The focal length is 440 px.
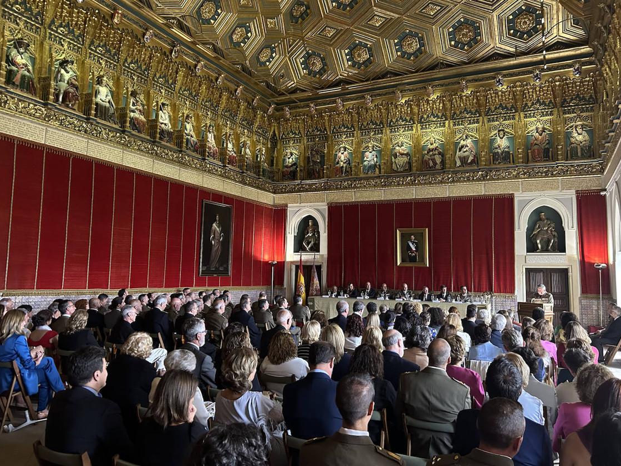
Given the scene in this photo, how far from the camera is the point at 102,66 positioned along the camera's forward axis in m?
12.8

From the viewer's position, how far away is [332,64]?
17530 mm

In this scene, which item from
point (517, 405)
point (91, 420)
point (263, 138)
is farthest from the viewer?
point (263, 138)

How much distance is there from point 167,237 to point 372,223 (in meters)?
8.59

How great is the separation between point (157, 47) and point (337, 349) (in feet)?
42.2

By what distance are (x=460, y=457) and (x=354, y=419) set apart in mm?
591

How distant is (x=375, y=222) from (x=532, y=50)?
27.8ft

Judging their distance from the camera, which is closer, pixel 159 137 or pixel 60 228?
pixel 60 228

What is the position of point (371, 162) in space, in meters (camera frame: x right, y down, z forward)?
(2.68, -3.10, 19.34)

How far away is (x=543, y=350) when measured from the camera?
498 centimetres

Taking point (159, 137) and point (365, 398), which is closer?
point (365, 398)

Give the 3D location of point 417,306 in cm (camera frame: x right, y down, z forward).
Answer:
(230, 157, 938)

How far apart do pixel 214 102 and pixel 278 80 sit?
10.3 feet

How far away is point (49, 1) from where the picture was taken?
11008mm

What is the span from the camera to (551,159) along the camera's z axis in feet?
53.1

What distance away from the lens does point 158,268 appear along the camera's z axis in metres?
14.1

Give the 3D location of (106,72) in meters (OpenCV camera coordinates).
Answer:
(-5.99, -4.70, 12.87)

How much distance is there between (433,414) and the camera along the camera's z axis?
3444 mm

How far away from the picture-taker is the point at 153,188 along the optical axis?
14.1 meters

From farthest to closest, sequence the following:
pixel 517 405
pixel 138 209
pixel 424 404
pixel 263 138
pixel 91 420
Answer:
pixel 263 138 > pixel 138 209 > pixel 424 404 > pixel 91 420 > pixel 517 405

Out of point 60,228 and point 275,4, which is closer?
point 60,228

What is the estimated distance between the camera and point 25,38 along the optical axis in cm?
1078

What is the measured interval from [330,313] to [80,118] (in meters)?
10.3
